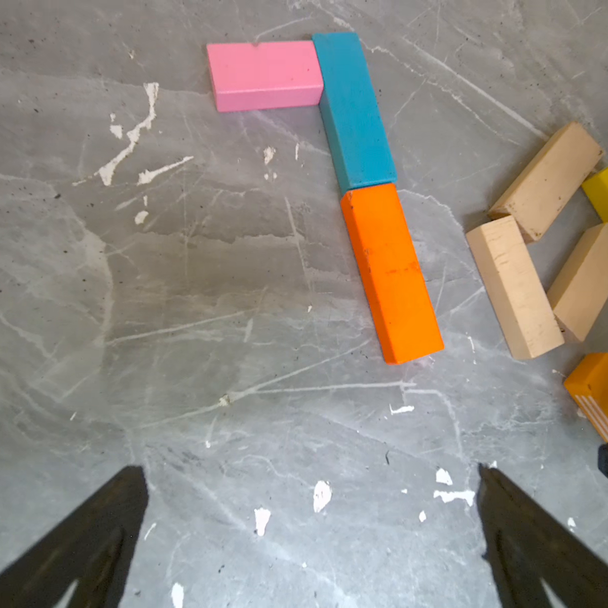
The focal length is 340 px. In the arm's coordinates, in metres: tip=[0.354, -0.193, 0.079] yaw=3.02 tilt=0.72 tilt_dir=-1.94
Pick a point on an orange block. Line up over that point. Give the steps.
Orange block: pixel (405, 319)
Going straight down, the gripper lands at: (273, 440)
Offset right in the image ≈ 0.065 m
Offset up in the image ≈ 0.054 m
Image right, in the arm's axes = (cos(yaw), sin(yaw)) = (cos(3.02), sin(3.02)) = (-0.993, 0.121)
Image up, in the arm's axes = (-sin(yaw), cos(yaw)) = (-0.121, -0.993)
Move = offset right * image right + offset up * image up = 0.065 * (-0.993, 0.121) + 0.054 * (-0.121, -0.993) = (-0.071, -0.046) m
Goal = tip + move = (0.354, -0.193) + (-0.071, -0.046) = (0.283, -0.239) m
Length of the move = sqrt((-0.071)^2 + (-0.046)^2) = 0.085 m
Lined up already (within 0.02 m)? 0.085 >= 0.02, so no
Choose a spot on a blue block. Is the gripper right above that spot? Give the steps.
Blue block: pixel (347, 106)
Going straight down, the gripper lands at: (273, 440)
Offset right in the image ≈ 0.036 m
Offset up in the image ≈ 0.166 m
Image right, in the arm's axes = (cos(yaw), sin(yaw)) = (cos(3.02), sin(3.02)) = (-0.993, 0.121)
Image up, in the arm's axes = (-sin(yaw), cos(yaw)) = (-0.121, -0.993)
Move = offset right * image right + offset up * image up = 0.036 * (-0.993, 0.121) + 0.166 * (-0.121, -0.993) = (-0.056, -0.160) m
Goal = tip + move = (0.354, -0.193) + (-0.056, -0.160) = (0.298, -0.353) m
Length of the move = sqrt((-0.056)^2 + (-0.160)^2) = 0.170 m
Lined up (within 0.02 m)? 0.170 >= 0.02, so no
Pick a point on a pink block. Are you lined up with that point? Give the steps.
Pink block: pixel (269, 74)
Going straight down, the gripper lands at: (273, 440)
Offset right in the image ≈ -0.007 m
Offset up in the image ≈ 0.176 m
Image right, in the arm's axes = (cos(yaw), sin(yaw)) = (cos(3.02), sin(3.02)) = (-0.993, 0.121)
Image up, in the arm's axes = (-sin(yaw), cos(yaw)) = (-0.121, -0.993)
Move = offset right * image right + offset up * image up = -0.007 * (-0.993, 0.121) + 0.176 * (-0.121, -0.993) = (-0.014, -0.176) m
Goal = tip + move = (0.354, -0.193) + (-0.014, -0.176) = (0.340, -0.369) m
Length of the move = sqrt((-0.014)^2 + (-0.176)^2) = 0.177 m
Lined up (within 0.02 m)? 0.177 >= 0.02, so no
